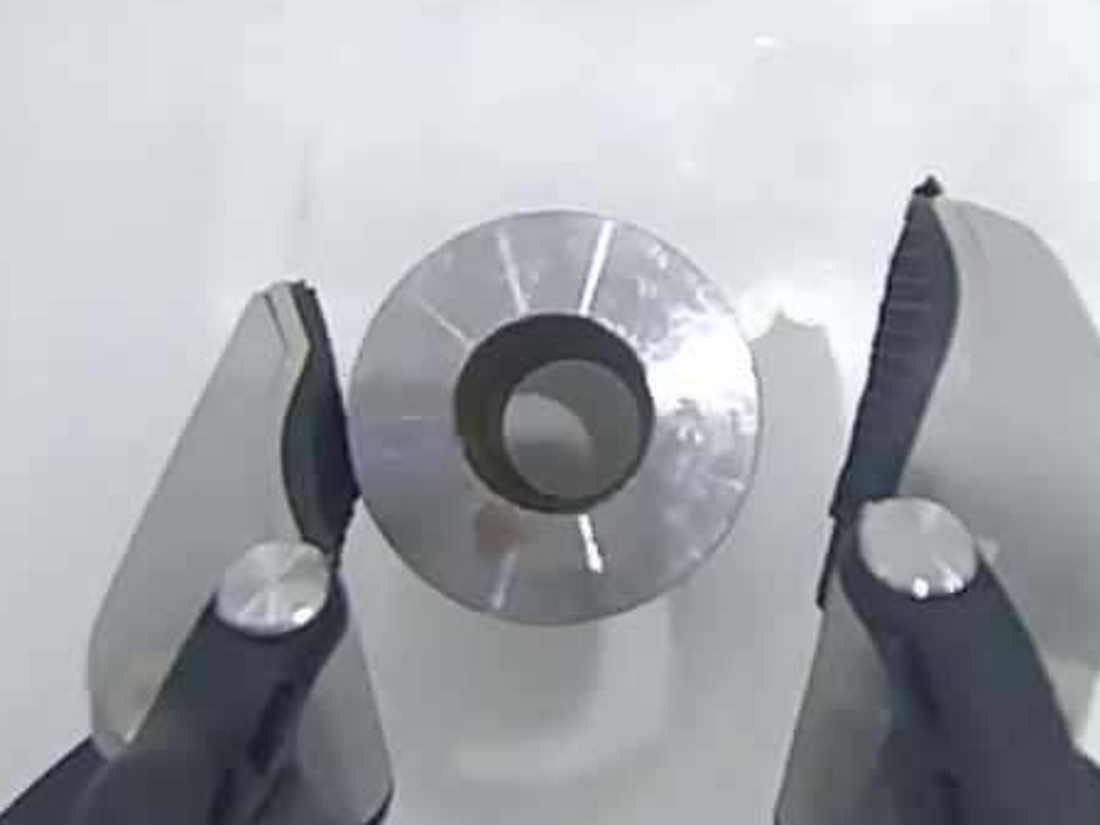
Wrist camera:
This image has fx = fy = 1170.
the silver metal disc at x=550, y=395 physical width	1.4 in
the silver metal disc at x=550, y=395 depth from viewpoint	4.3 in
